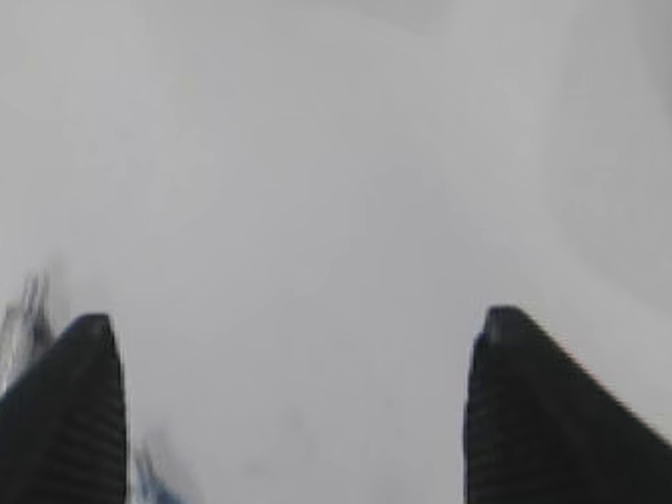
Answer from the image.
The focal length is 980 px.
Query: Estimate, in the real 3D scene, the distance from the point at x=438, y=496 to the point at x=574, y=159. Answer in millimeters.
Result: 108 millimeters.
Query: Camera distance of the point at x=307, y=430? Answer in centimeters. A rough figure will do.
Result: 30 centimeters.
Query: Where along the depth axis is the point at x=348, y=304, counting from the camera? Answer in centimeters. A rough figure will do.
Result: 30 centimeters.
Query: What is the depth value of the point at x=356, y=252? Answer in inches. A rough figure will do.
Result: 12 inches.
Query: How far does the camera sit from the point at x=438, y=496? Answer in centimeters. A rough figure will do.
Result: 30 centimeters.
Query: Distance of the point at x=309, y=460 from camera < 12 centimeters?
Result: No.
